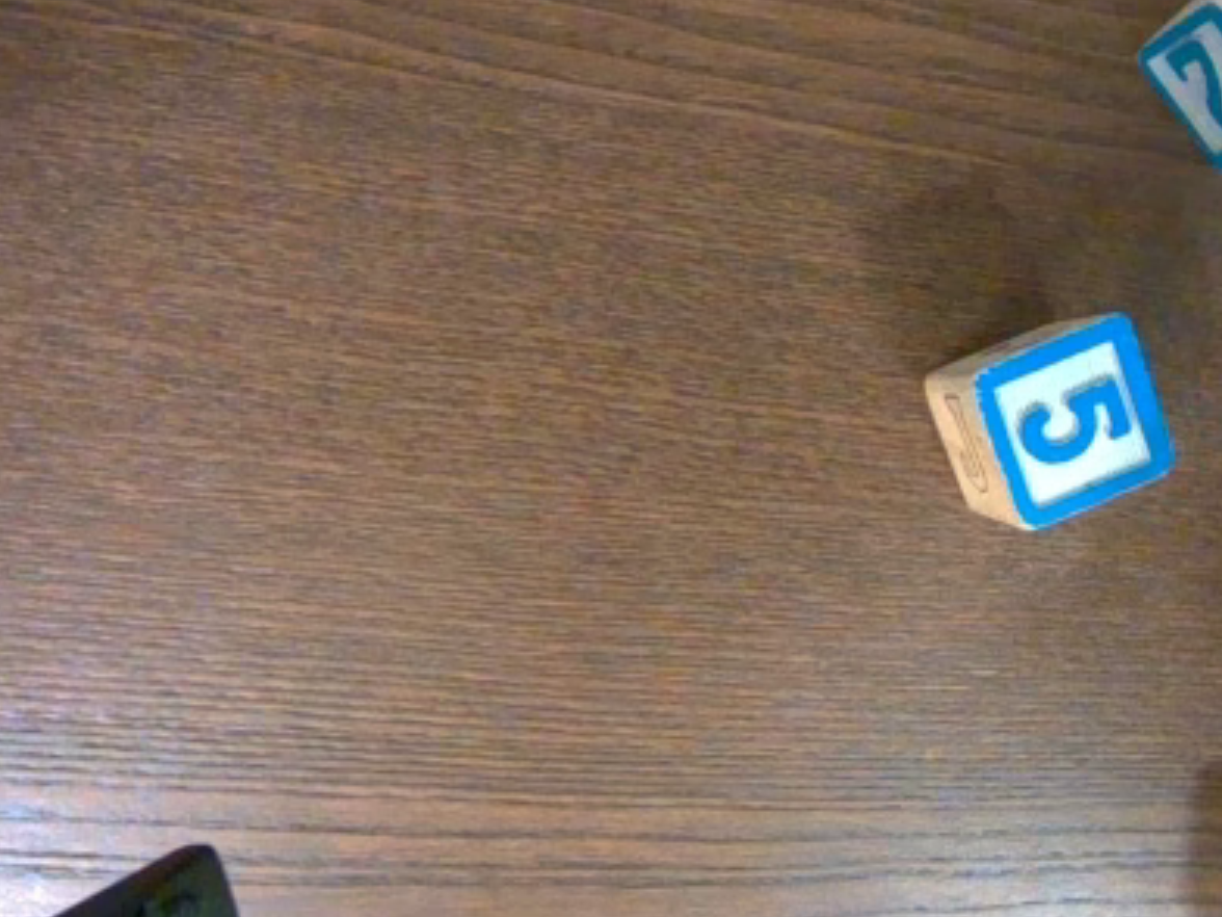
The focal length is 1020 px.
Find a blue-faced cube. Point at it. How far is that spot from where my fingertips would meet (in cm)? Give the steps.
Where the fingertips would meet: pixel (731, 897), depth ≈ 9.5 cm
Blue-faced cube: pixel (1045, 413), depth ≈ 17.6 cm
Forward = object depth - fingertip depth = 17.6 - 9.5 = 8.1 cm
Right of the fingertips ≈ 5.4 cm
Down from the fingertips ≈ -5.6 cm
Distance = sqrt(forward^2 + right^2 + down^2) = sqrt(8.1^2 + 5.4^2 + (-5.6)^2) = 11.2 cm
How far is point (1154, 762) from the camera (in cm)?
22.0
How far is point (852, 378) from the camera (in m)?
0.20
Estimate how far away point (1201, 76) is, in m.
0.19
